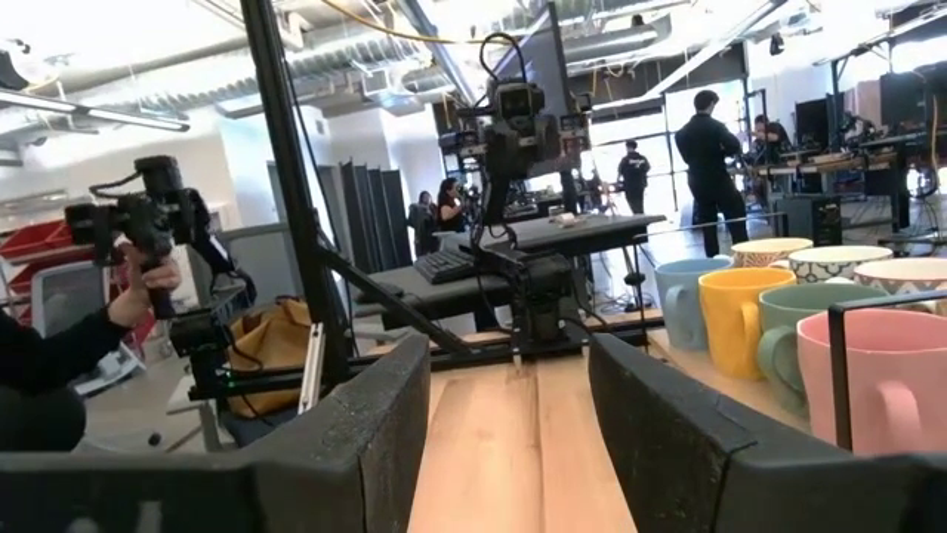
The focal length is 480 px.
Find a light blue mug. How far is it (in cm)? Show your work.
Pixel: (675, 274)
Edges: (693, 259), (693, 350)
Size in the image = 350 - 259 = 91 px
Real size ≈ 11.5 cm
Distance = focal length * real size / size in the image = 480 * 11.5 / 91 = 60.7 cm
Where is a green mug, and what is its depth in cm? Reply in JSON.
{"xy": [796, 295], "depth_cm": 43.5}
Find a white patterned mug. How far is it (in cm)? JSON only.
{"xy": [823, 264], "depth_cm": 46.8}
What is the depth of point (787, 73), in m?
4.681
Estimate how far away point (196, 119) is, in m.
4.906
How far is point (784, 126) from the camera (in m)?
4.653
